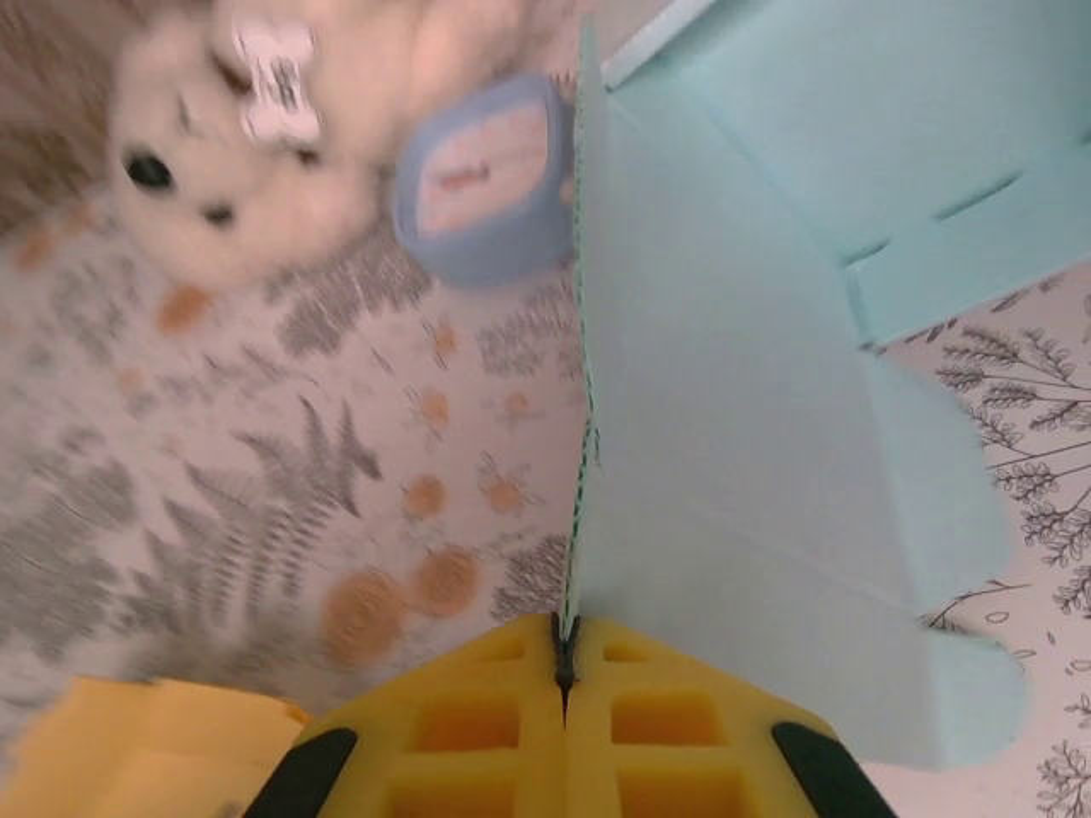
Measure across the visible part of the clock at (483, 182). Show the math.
True span ≈ 9.6 cm
Endpoints: (483, 91), (483, 285)
Span in the image = 285 - 91 = 194 px
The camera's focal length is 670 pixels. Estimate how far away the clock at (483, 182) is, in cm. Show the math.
Depth = focal length · true span / span in the image = 670 · 9.6 / 194 = 33.2 cm
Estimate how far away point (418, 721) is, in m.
0.069
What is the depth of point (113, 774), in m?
0.257
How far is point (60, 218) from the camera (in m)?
0.485
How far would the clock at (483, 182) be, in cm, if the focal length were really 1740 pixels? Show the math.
Depth = focal length · true span / span in the image = 1740 · 9.6 / 194 = 86.1 cm
